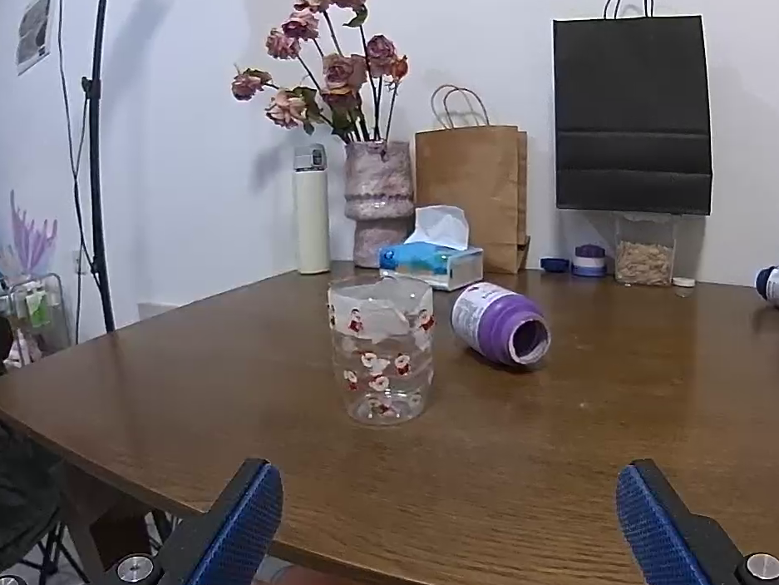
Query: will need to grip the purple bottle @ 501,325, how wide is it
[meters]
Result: 0.063
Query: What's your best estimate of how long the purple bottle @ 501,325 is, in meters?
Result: 0.091
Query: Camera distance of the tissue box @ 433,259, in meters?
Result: 0.740
